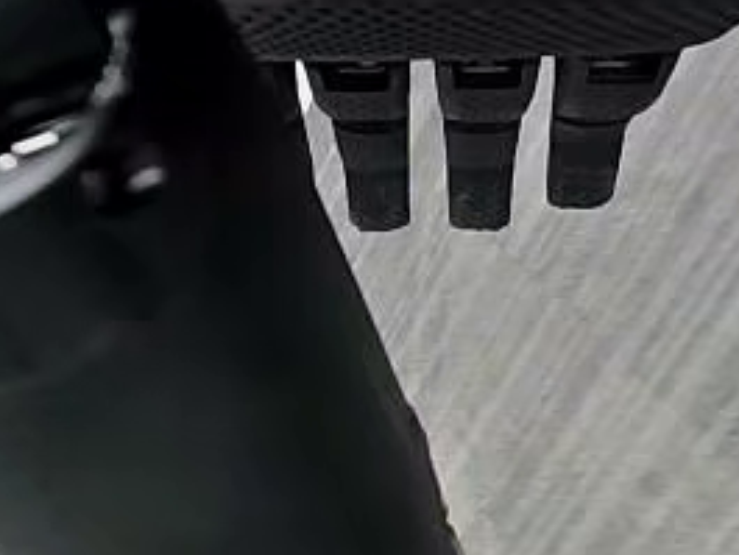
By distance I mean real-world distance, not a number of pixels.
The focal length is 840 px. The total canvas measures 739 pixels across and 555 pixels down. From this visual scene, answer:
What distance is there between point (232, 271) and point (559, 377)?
0.844 m

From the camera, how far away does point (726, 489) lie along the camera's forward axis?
2.303 feet

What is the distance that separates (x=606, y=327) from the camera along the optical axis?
0.831 metres

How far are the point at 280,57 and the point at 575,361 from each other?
80.2cm

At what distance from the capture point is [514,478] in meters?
0.895

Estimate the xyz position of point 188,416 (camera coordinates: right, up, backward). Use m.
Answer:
(-0.012, -0.009, -0.056)

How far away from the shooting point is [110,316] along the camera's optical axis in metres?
0.051

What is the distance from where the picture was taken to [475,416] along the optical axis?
3.146 feet

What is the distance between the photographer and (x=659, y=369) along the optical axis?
0.774 meters

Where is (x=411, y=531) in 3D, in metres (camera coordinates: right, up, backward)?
(0.003, -0.021, -0.070)

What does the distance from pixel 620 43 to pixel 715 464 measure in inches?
27.98

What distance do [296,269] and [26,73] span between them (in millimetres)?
21

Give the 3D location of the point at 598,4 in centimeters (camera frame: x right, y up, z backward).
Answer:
(2.0, 2.4, -7.2)

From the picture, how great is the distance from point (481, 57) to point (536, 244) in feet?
2.797

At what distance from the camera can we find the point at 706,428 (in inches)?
28.58

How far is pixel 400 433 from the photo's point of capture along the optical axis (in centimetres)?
7.1

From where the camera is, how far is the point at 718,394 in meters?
0.721
